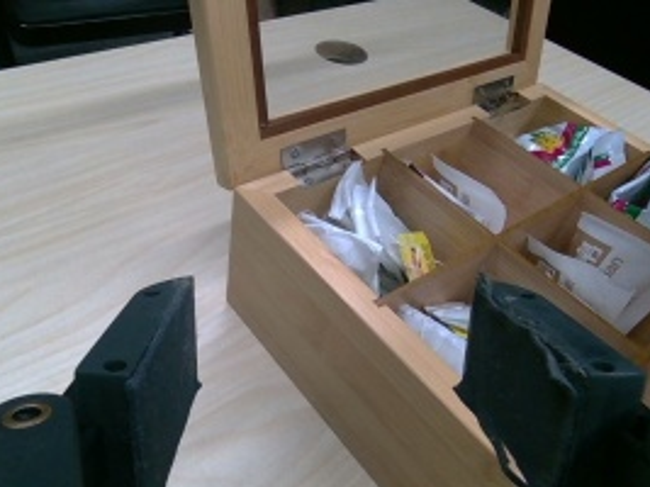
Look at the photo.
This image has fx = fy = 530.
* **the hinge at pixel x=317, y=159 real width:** 1.9 cm.
